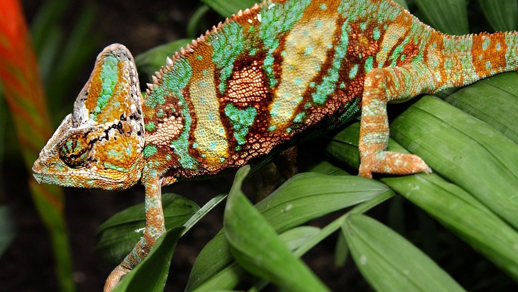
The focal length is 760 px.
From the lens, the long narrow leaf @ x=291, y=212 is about 0.33 metres away.
